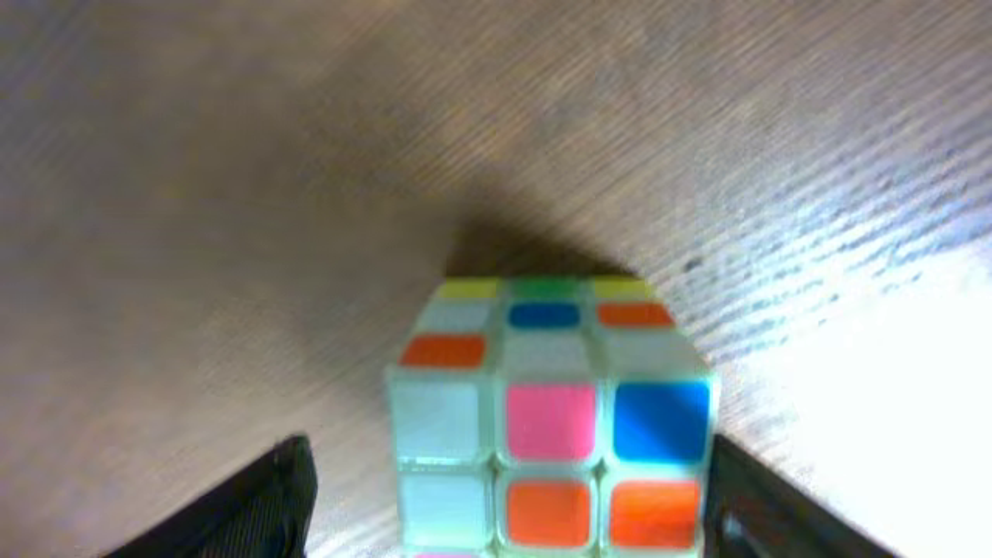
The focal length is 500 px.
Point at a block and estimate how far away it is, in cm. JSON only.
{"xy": [445, 496], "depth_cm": 8.9}
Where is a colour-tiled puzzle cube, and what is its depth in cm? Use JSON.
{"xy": [552, 385], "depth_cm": 8.3}
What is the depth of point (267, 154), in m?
0.133
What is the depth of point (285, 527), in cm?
8.4
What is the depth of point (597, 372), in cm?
8.4
